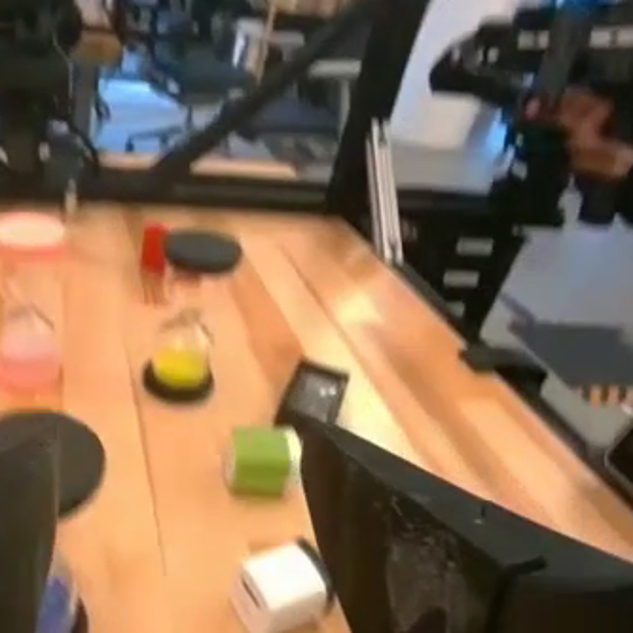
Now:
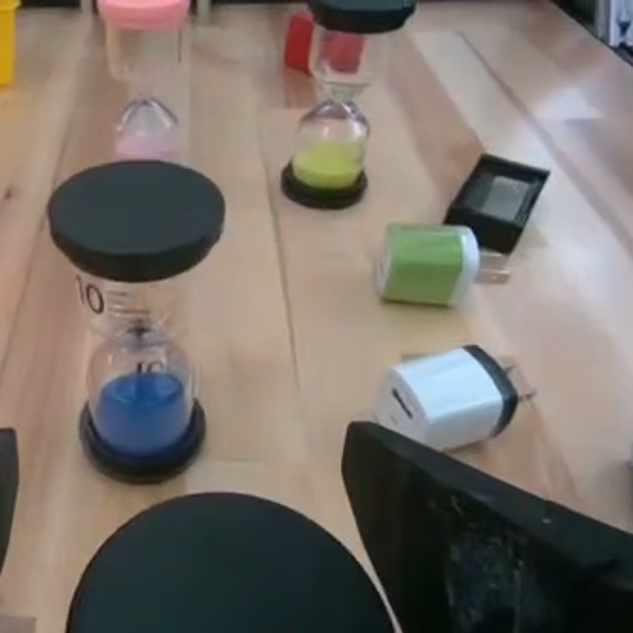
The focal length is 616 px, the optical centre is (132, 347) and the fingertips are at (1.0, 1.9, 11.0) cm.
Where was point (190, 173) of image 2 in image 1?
[77, 425]
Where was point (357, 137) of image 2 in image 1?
[203, 346]
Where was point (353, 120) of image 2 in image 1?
[200, 332]
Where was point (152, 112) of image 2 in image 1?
[33, 320]
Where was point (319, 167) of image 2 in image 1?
[175, 371]
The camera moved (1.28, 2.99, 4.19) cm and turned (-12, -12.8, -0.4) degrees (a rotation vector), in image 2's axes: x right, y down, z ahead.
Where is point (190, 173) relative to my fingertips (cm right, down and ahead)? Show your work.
In image 1: (77, 425)
Lens distortion: small
Corrected for the turn = (77, 425) rotated by (12, 12.8, 0.4) degrees = (216, 295)
Shift in y = 295 - 173 = 122 px
Pixels from centre = 295 - 347 = -52 px
Depth = (focal length * move down - pixels from centre * move ahead) / shift = (616 * 2.99 - (-52) * 4.19) / 122 = (1841.84 - (-217.88)) / 122 = 2059.72 / 122 = 16.9 cm
Right of the camera = (x - centre x) * depth / focal length = (190 - 132) * 16.9 / 616 = 1.6 cm
Down from the camera = (y - centre y) * depth / focal length = (173 - 347) * 16.9 / 616 = -4.8 cm
From the fingertips = (right, down, depth) - fingertips = (1.6, -4.8, 16.9) - (1.0, 1.9, 11.0) = (0.6, -6.7, 5.9) cm
Is that point where the fingertips would close? no
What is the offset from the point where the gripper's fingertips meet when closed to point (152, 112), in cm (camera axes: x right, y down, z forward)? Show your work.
In image 1: (33, 320)
Lens distortion: small
Corrected for the turn = (33, 320) rotated by (12, 12.8, 0.4) degrees = (172, 188)
Shift in y = 188 - 112 = 76 px
Pixels from centre = 188 - 347 = -159 px
Depth = (focal length * move down - pixels from centre * move ahead) / shift = (616 * 2.99 - (-159) * 4.19) / 76 = (1841.84 - (-666.21)) / 76 = 2508.05 / 76 = 33.0 cm
Right of the camera = (x - centre x) * depth / focal length = (152 - 132) * 33.0 / 616 = 1.1 cm
Down from the camera = (y - centre y) * depth / focal length = (112 - 347) * 33.0 / 616 = -12.6 cm
From the fingertips = (right, down, depth) - fingertips = (1.1, -12.6, 33.0) - (1.0, 1.9, 11.0) = (0.1, -14.5, 22.0) cm
Is that point where the fingertips would close? no
